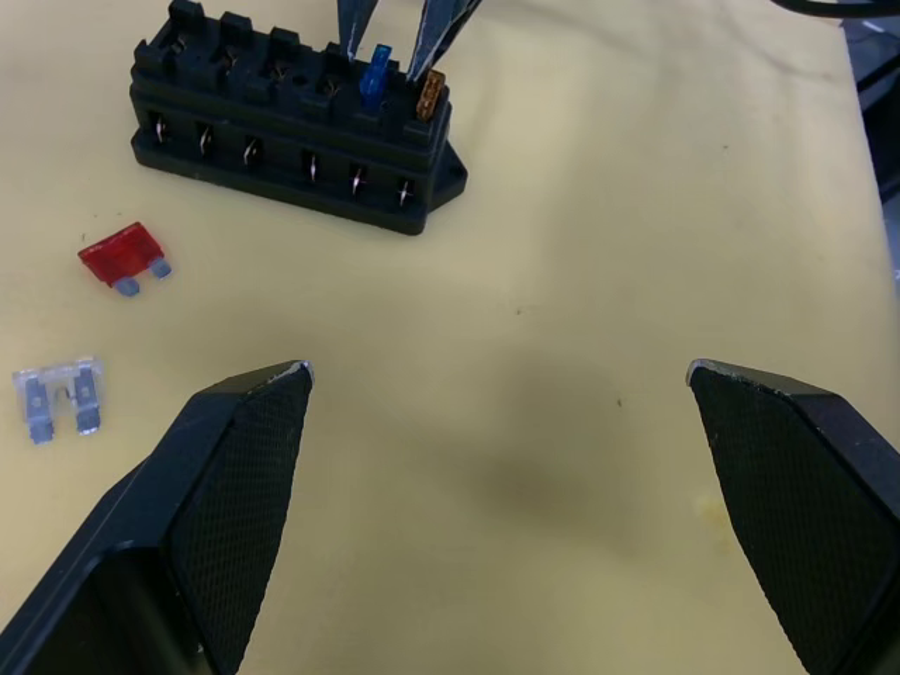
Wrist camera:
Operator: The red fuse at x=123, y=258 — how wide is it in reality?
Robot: 1.9 cm
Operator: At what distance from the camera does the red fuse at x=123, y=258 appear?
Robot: 15.9 cm
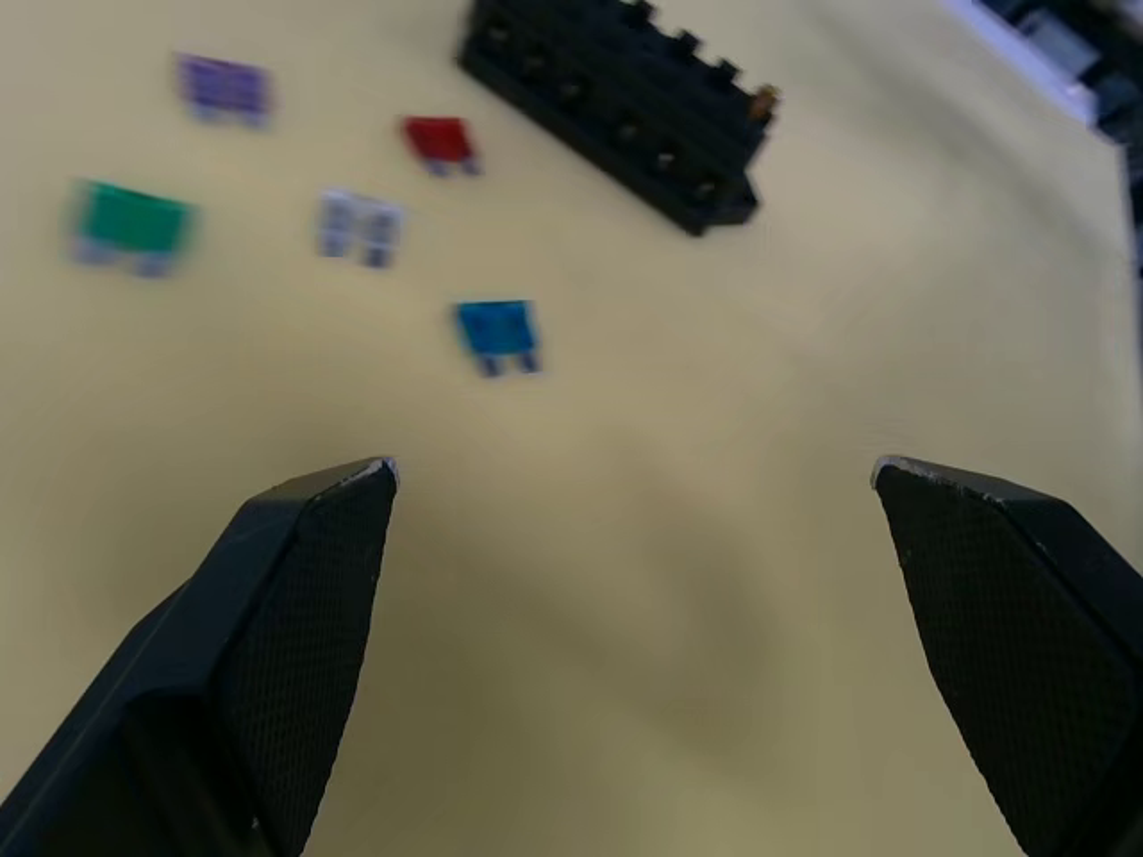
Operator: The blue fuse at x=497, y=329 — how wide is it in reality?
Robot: 1.8 cm
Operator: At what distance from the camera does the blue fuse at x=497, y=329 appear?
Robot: 16.8 cm
